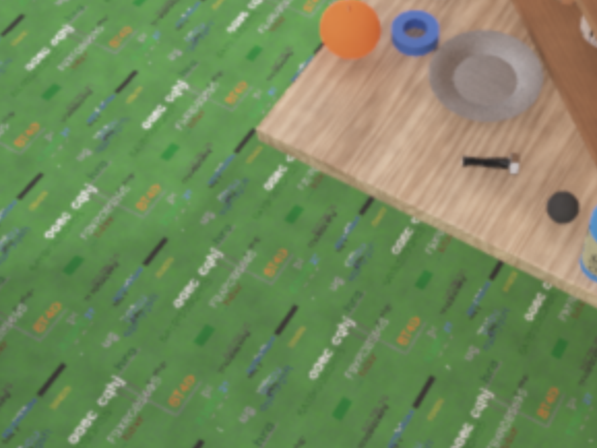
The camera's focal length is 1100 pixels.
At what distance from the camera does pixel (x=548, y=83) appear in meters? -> 1.38 m
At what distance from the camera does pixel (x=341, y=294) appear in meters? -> 1.97 m
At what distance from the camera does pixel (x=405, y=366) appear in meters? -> 1.89 m
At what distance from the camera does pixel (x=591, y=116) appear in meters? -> 1.33 m
